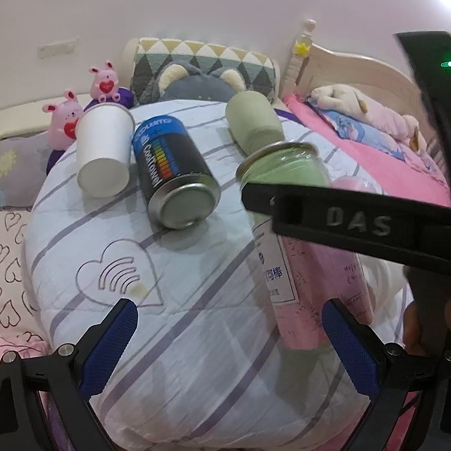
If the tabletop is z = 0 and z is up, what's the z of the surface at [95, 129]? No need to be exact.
Its height is 6 cm.

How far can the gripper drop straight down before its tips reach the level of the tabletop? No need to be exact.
The drop is 4 cm.

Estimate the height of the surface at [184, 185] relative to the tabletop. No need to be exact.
Its height is 5 cm.

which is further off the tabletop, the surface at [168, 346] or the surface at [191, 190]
It's the surface at [191, 190].

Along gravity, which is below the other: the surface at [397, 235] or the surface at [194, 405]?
The surface at [194, 405] is lower.

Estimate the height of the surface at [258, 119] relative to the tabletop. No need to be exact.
Its height is 5 cm.

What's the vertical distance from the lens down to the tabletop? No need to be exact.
The camera is at 16 cm.

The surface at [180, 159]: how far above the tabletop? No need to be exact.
Its height is 6 cm.

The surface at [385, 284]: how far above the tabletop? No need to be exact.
Its height is 5 cm.

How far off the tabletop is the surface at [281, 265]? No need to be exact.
Its height is 5 cm.

